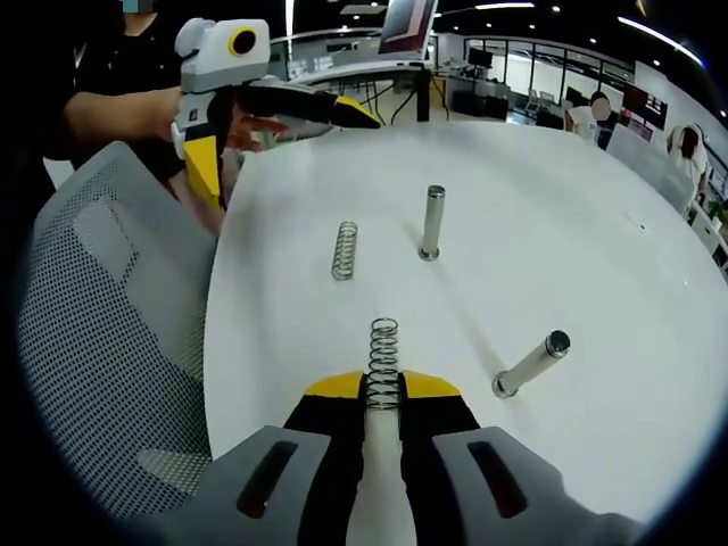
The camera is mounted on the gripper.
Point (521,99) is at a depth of 342.2 centimeters.
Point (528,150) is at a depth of 38.4 centimeters.
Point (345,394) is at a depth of 8.6 centimeters.
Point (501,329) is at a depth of 13.7 centimeters.
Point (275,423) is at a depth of 10.5 centimeters.
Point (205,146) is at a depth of 9.6 centimeters.
